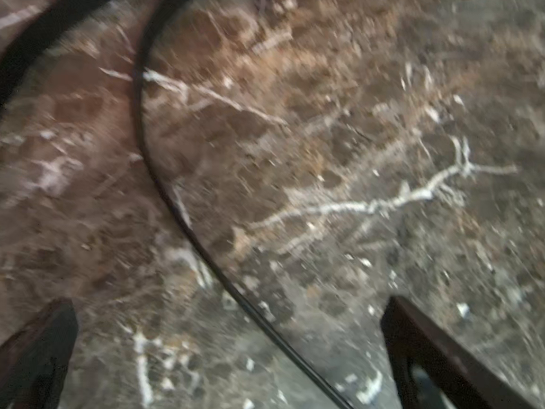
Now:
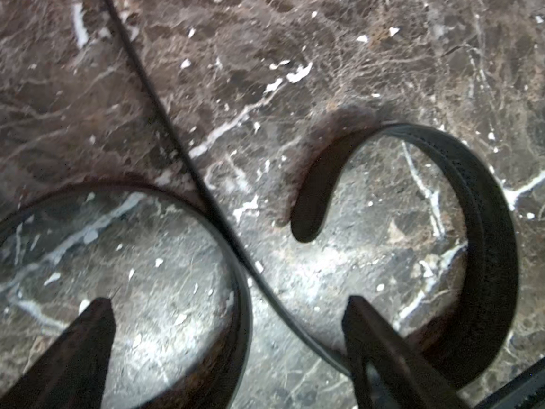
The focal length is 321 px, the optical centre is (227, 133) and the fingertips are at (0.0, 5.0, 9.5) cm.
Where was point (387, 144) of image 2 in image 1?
out of view
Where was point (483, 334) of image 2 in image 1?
out of view
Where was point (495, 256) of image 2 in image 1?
out of view
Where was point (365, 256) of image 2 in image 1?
out of view
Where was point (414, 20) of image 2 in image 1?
[482, 289]
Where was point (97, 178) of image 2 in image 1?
out of view
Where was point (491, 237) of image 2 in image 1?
out of view
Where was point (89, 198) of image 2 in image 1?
out of view
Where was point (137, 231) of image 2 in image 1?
out of view
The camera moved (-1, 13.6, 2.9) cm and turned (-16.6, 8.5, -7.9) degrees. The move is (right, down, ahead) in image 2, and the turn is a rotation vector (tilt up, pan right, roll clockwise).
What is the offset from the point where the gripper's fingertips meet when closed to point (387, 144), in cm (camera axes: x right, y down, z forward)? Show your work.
In image 1: out of view, so can't triangulate
Estimated depth ~ 23.3 cm
Right of the camera = (x - centre x) * depth / focal length = (387 - 227) * 23.3 / 321 = 11.6 cm
Down from the camera = (y - centre y) * depth / focal length = (144 - 133) * 23.3 / 321 = 0.8 cm
Offset = (right, down, depth) - fingertips = (11.6, 0.8, 23.3) - (0.0, 5.0, 9.5) = (11.6, -4.2, 13.8) cm
Is that point where the fingertips would close? no
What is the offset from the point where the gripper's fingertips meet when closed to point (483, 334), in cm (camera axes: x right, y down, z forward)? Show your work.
In image 1: out of view, so can't triangulate
Estimated depth ~ 21.5 cm
Right of the camera ~ 17.2 cm
Down from the camera ~ 12.6 cm
Offset = (right, down, depth) - fingertips = (17.2, 12.6, 21.5) - (0.0, 5.0, 9.5) = (17.2, 7.6, 12.0) cm
Is that point where the fingertips would close? no
